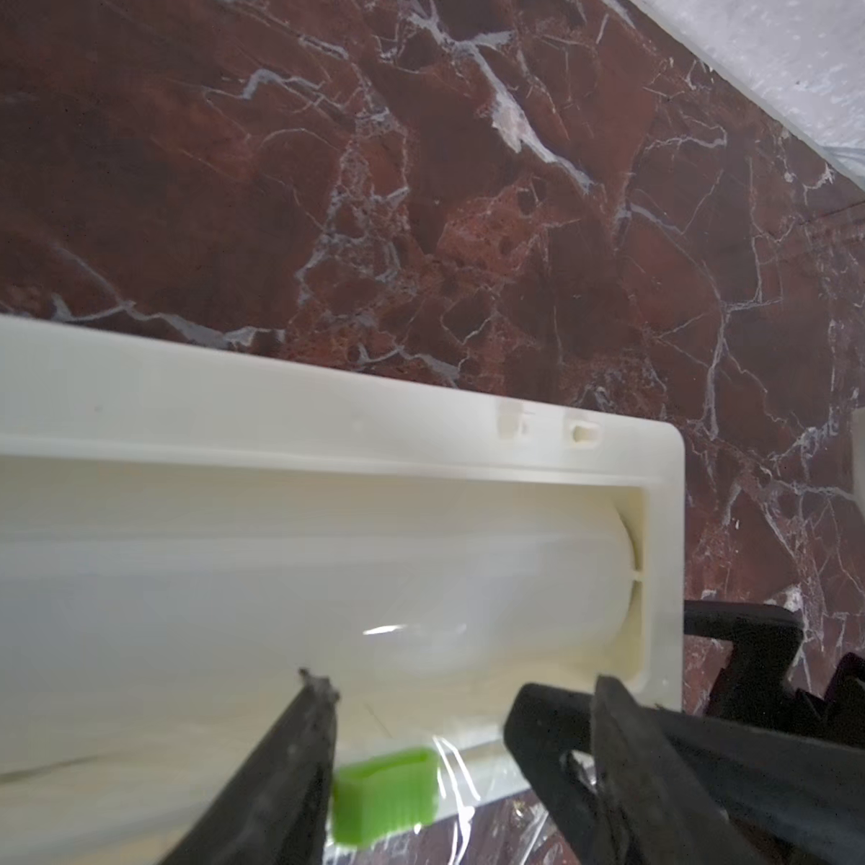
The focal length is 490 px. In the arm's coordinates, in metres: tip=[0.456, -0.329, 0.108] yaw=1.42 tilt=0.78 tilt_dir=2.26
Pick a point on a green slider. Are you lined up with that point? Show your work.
Green slider: pixel (385, 794)
Spot straight below the gripper: (320, 603)
Gap right in the picture ≈ -0.012 m, after correcting for the viewing angle (in raw pixels, the point is right of the landing spot)
Gap up in the picture ≈ -0.016 m
Picture right, in the arm's axes = (cos(yaw), sin(yaw)) = (cos(1.42), sin(1.42)) = (0.150, 0.989)
Picture up, in the arm's axes = (-sin(yaw), cos(yaw)) = (-0.989, 0.150)
Move = gap right · picture right + gap up · picture up = -0.012 · (0.150, 0.989) + (-0.016) · (-0.989, 0.150) = (0.014, -0.014) m
Goal = tip + move = (0.456, -0.329) + (0.014, -0.014) = (0.470, -0.343) m
Length of the move = √(0.014² + (-0.014)²) = 0.01980 m
Lined up (within 0.02 m)? 0.01980 < 0.02, so yes
